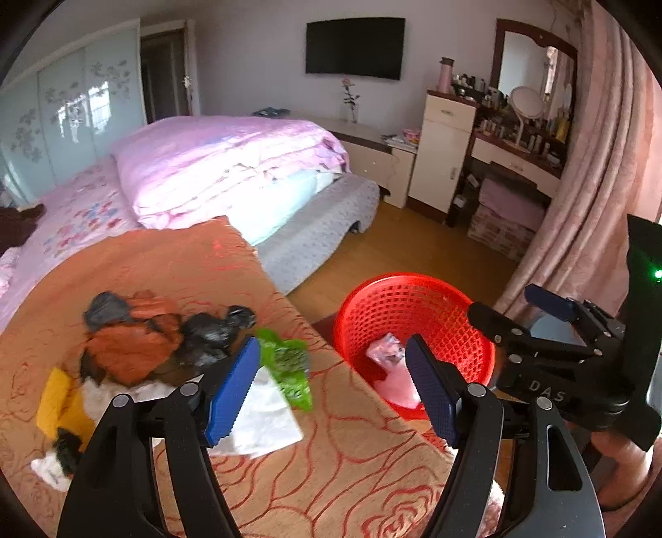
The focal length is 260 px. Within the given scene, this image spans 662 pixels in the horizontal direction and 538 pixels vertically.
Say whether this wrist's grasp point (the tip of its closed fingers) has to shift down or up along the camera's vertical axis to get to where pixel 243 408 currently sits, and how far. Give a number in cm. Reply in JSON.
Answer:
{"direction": "down", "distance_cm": 5.2}

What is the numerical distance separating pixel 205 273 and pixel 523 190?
1625 mm

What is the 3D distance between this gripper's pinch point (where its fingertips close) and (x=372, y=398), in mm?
89

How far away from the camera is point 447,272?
116.4cm

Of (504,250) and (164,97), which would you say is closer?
(504,250)

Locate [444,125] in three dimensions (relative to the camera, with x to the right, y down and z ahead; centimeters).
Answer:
(60.3, -80.1, 109.5)

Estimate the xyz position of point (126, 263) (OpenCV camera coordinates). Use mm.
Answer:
(-291, -18, 278)

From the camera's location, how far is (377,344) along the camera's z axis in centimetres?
40.8

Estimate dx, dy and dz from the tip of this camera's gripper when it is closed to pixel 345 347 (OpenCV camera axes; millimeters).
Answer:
(16, 44, 144)

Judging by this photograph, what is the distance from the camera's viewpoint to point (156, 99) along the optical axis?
2221 mm

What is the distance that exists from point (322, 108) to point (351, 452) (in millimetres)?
2397

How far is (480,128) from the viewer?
40.72 inches

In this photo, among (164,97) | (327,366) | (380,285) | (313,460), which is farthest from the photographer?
(164,97)

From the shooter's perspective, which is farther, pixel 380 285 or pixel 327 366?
pixel 380 285

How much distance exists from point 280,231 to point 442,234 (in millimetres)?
987

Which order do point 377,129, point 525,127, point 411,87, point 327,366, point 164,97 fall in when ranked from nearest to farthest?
point 327,366, point 525,127, point 411,87, point 377,129, point 164,97

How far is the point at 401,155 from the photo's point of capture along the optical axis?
53.68 inches

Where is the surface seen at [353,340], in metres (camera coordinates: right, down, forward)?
(0.035, 0.097, 0.378)

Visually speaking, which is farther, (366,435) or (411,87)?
(411,87)

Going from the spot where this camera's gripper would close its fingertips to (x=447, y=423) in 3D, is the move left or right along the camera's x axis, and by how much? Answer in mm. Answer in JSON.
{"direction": "right", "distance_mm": 37}

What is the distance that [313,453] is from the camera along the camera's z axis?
5.95 inches

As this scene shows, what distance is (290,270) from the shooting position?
947mm

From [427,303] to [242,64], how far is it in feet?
10.758

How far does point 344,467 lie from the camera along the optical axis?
14.4cm

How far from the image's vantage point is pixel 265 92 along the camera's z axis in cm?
217.9

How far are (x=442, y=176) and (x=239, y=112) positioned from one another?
2692 millimetres

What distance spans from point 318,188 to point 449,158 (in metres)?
0.778
